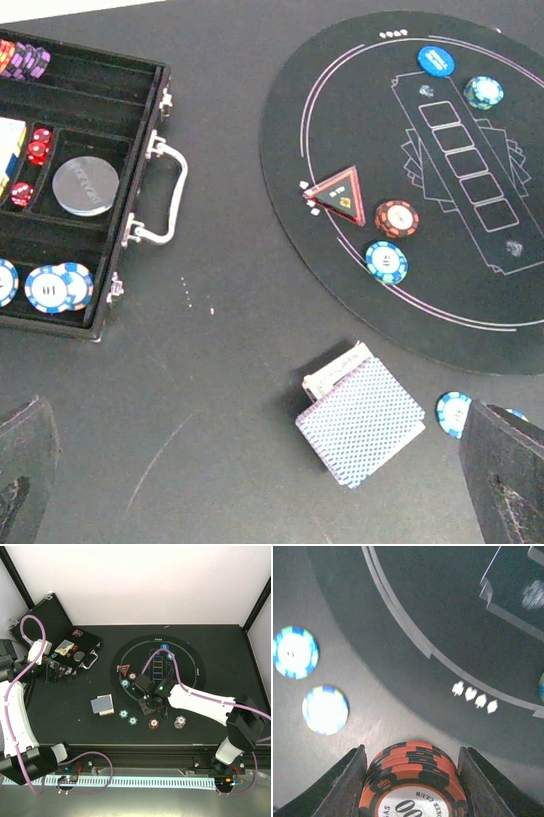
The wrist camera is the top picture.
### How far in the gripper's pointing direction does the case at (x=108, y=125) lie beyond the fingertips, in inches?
Roughly 15.7 inches.

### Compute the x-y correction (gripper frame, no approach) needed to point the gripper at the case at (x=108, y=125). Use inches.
6.2 inches to the left and 0.6 inches up.

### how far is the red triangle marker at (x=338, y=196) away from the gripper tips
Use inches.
About 15.6 inches from the red triangle marker at (x=338, y=196).

